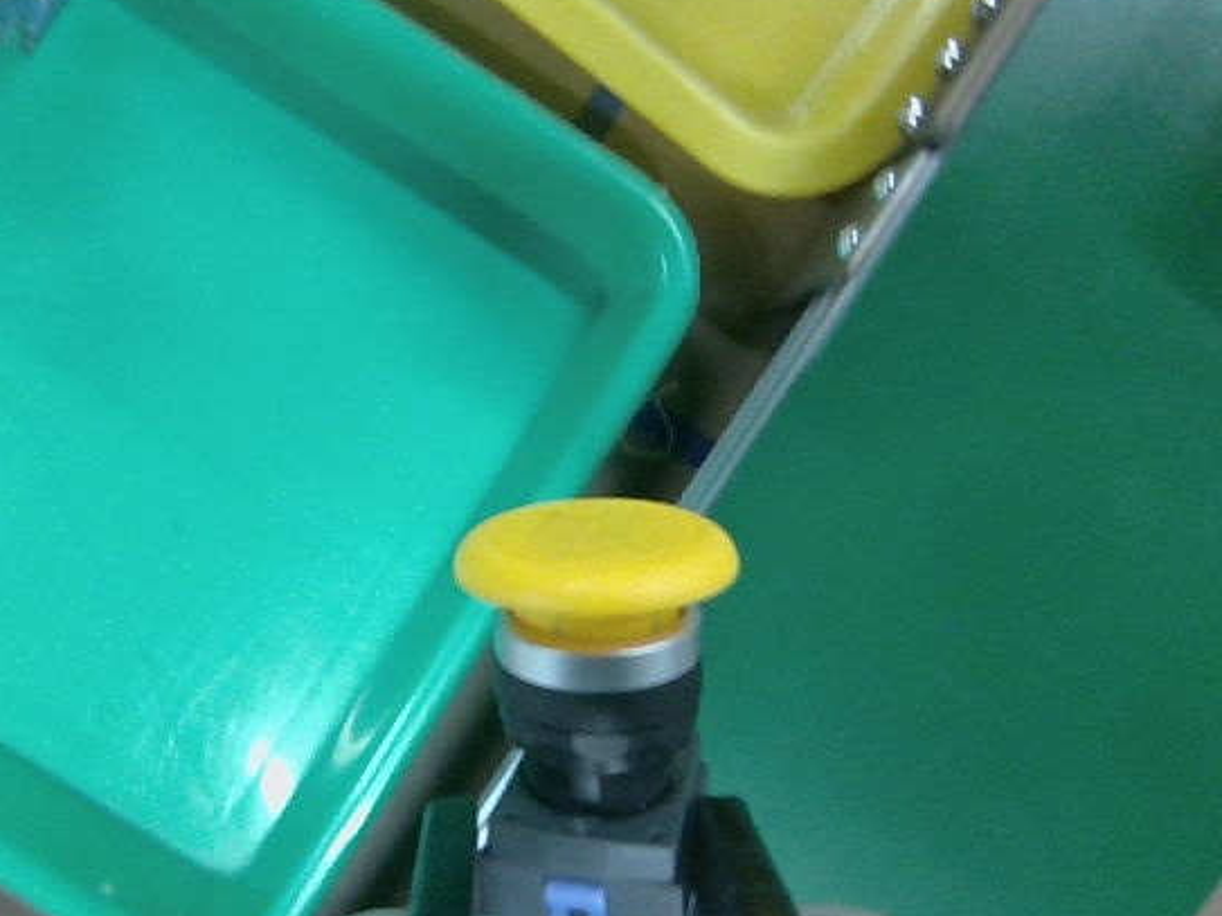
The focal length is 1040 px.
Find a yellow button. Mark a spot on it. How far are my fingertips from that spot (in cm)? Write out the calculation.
Where the fingertips would meet: pixel (584, 873), depth ≈ 16.0 cm
Yellow button: pixel (588, 572), depth ≈ 13.0 cm
Forward = object depth - fingertip depth = 13.0 - 16.0 = -3.0 cm
Right of the fingertips ≈ -0.2 cm
Down from the fingertips ≈ -4.9 cm
Total distance = sqrt(forward^2 + right^2 + down^2) = sqrt((-3.0)^2 + (-0.2)^2 + (-4.9)^2) = 5.7 cm
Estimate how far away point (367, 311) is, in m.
0.30
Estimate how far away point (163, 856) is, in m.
0.31
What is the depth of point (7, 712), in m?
0.31
